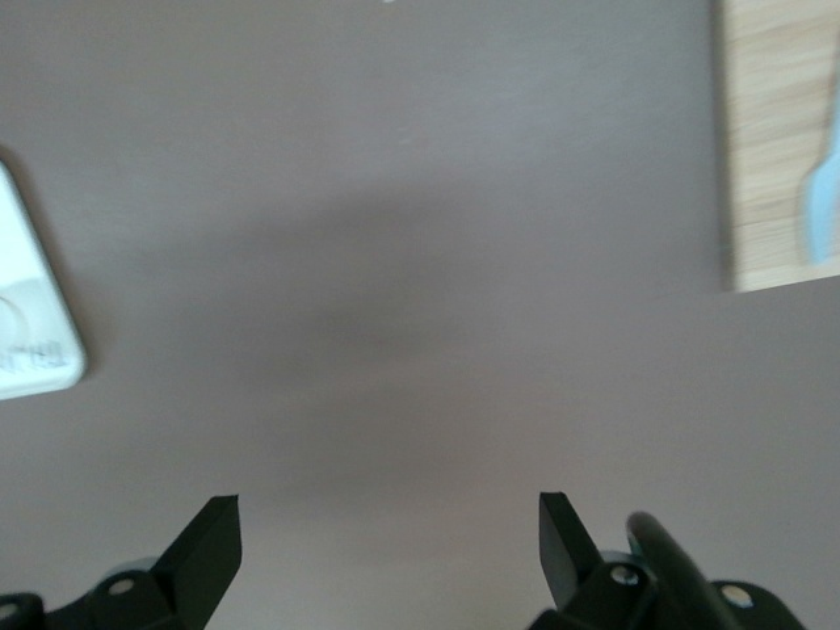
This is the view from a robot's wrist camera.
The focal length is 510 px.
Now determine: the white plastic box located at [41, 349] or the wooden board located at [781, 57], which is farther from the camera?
the white plastic box

